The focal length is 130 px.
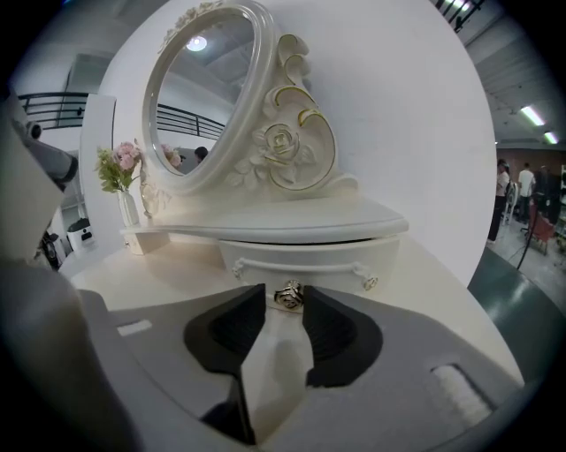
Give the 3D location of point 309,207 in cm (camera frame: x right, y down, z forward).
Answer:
(3.3, -1.8, 16.0)

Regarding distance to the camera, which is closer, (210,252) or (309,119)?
(309,119)

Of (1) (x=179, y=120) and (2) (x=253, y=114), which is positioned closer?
(2) (x=253, y=114)

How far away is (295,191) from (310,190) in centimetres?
2.5

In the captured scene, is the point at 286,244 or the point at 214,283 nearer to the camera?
the point at 286,244

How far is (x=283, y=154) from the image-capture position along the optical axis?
0.628ft

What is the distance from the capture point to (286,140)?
0.18m

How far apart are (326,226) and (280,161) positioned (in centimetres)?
14.8

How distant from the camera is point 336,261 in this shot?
0.10 m

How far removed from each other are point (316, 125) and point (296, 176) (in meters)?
0.09

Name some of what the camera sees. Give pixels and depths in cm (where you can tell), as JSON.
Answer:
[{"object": "mirror", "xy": [200, 97]}, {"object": "drawer", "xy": [301, 260], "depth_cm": 10.5}]

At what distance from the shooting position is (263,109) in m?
0.19

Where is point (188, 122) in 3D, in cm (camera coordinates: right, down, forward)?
(-295.1, -317.3, 308.9)

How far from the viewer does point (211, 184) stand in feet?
0.86

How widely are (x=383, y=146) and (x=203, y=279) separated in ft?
1.31

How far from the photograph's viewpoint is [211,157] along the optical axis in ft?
0.76

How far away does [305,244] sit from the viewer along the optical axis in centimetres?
11.0

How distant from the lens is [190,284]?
18.2 centimetres
